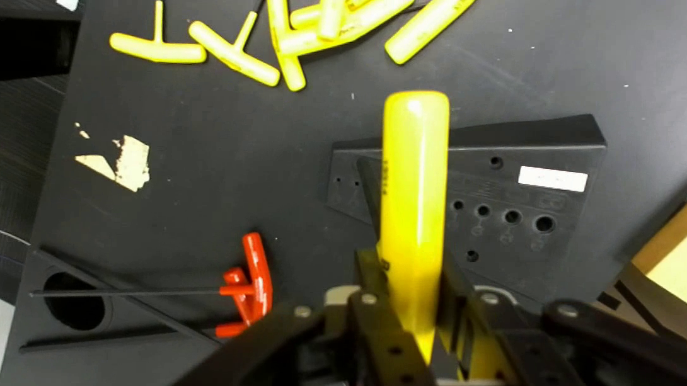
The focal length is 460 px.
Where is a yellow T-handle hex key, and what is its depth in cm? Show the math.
Position in the image: (418, 109)
Edge pixels: (380, 224), (443, 227)
Size in the image = √((443 - 380)² + (227 - 224)²) = 63 px
True size ≈ 2.0 cm
Distance from the camera = focal length · true size / size in the image = 460 · 2.0 / 63 = 14.6 cm
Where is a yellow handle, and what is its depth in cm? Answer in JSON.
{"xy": [401, 41], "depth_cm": 34.1}
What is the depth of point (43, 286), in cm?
50.6
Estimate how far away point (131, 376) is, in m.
0.53
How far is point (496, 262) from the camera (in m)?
0.36
